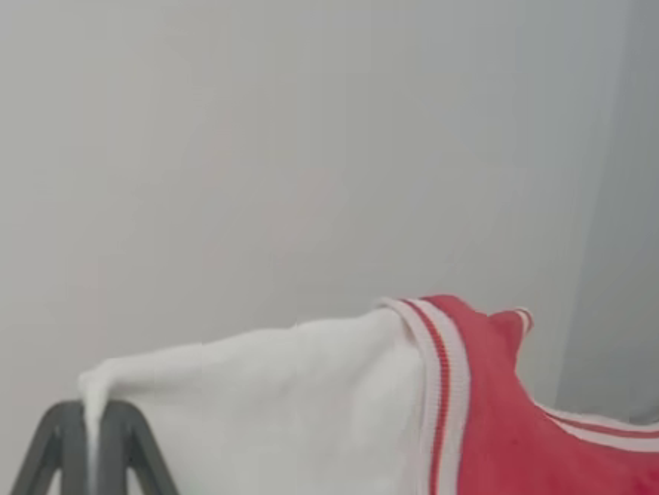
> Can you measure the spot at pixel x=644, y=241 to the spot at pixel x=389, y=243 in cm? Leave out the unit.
30
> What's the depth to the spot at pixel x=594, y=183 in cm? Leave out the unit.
71
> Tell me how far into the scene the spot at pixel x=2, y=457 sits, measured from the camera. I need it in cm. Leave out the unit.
47
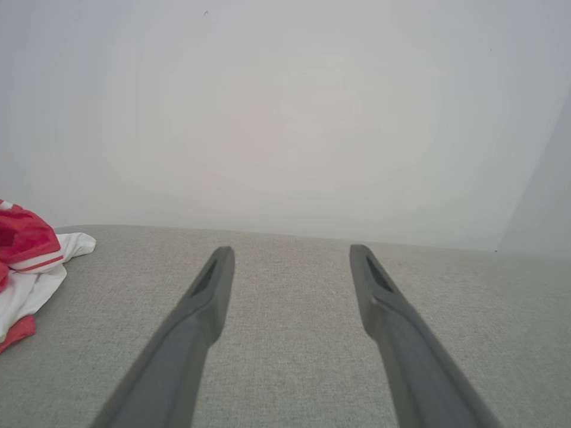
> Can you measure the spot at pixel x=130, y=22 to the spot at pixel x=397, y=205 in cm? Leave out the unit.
63
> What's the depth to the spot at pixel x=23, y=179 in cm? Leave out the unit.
58
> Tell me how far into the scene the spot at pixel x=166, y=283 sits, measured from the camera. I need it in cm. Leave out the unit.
34
